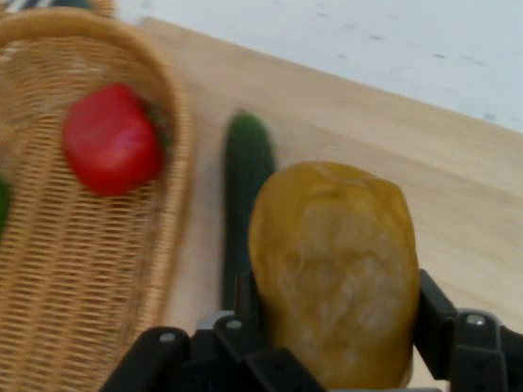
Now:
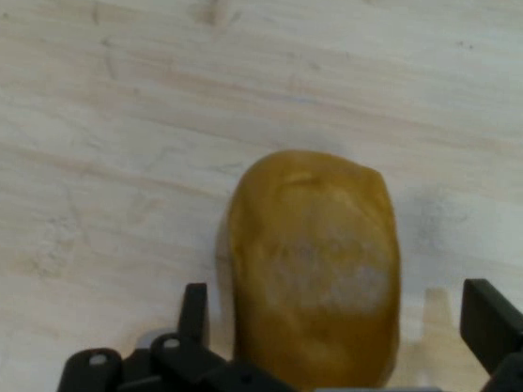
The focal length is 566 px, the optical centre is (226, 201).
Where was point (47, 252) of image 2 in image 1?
hidden
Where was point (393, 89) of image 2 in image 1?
out of view
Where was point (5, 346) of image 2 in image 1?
out of view
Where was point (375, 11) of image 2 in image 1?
out of view
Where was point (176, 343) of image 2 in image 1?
on the gripper
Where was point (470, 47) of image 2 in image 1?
out of view
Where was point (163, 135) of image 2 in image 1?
out of view
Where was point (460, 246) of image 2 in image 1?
out of view
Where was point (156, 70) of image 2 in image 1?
out of view
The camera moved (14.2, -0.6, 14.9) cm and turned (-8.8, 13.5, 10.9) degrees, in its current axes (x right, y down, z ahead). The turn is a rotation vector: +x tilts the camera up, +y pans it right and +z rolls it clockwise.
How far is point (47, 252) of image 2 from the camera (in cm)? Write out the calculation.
Same point in image 1: hidden, so can't triangulate
Depth ≈ 23.3 cm
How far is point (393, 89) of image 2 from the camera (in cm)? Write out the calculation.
Same point in image 1: out of view, so can't triangulate
Depth ≈ 24.0 cm
